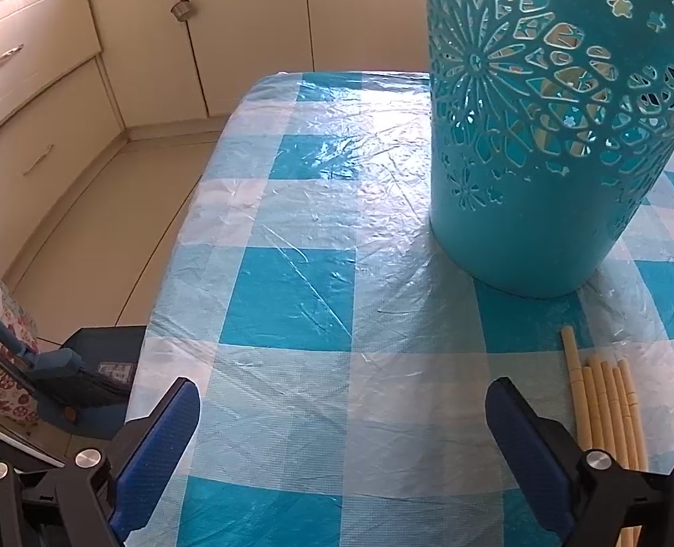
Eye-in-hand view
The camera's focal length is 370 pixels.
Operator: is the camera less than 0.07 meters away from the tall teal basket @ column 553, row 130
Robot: nope
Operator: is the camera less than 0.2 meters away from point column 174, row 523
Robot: yep
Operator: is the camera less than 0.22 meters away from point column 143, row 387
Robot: yep
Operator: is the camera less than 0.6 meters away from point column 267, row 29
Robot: nope
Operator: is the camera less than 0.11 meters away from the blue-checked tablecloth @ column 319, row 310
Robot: nope
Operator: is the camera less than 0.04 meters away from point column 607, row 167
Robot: nope
